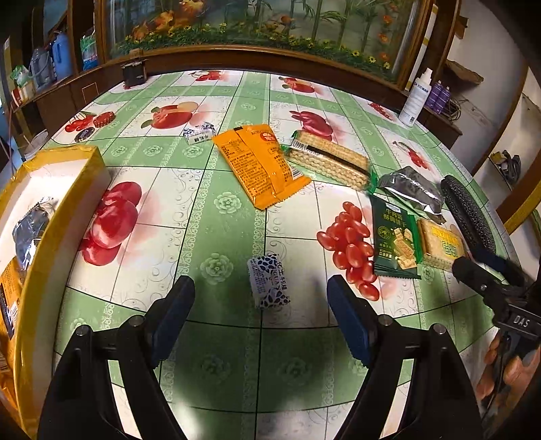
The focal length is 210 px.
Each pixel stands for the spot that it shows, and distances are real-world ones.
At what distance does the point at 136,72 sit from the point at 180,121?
10.54 inches

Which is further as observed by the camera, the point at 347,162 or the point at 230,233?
the point at 347,162

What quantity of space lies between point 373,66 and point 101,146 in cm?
133.7

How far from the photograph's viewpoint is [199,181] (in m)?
0.181

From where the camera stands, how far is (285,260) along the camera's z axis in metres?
0.148

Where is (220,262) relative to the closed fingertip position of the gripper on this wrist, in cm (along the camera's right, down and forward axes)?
(-2.7, -0.7, 1.0)

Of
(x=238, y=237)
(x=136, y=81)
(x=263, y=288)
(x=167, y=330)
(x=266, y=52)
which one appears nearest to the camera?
(x=167, y=330)

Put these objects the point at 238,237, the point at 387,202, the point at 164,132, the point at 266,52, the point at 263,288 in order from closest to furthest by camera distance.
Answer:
1. the point at 263,288
2. the point at 238,237
3. the point at 387,202
4. the point at 164,132
5. the point at 266,52

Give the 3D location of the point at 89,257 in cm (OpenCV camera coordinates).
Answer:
(-13.7, 2.8, 12.4)

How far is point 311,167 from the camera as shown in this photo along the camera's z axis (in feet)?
0.673

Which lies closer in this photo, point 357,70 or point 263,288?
point 263,288

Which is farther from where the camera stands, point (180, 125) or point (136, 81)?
point (136, 81)

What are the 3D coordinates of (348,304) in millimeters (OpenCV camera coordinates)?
(41, 38, 85)

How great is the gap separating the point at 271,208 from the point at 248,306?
8.2 centimetres

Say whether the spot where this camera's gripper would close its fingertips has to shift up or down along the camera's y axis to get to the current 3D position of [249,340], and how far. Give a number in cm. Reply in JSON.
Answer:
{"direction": "down", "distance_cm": 3.8}

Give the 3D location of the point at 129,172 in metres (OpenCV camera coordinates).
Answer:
(-0.134, -0.051, 0.179)

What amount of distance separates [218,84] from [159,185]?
0.282 meters

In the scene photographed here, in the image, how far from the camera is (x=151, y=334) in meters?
0.064

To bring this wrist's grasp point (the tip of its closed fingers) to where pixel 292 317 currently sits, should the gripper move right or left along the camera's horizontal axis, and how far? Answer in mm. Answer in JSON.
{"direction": "right", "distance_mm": 21}

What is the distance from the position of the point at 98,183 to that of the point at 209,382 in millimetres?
183

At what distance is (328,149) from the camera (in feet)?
0.677

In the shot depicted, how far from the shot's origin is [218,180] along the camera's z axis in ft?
0.603

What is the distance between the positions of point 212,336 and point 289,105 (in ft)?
1.096

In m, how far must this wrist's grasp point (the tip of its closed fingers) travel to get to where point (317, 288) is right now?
0.042

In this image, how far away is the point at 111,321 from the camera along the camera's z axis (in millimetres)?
103

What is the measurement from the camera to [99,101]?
280mm

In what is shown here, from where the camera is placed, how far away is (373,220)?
177 millimetres
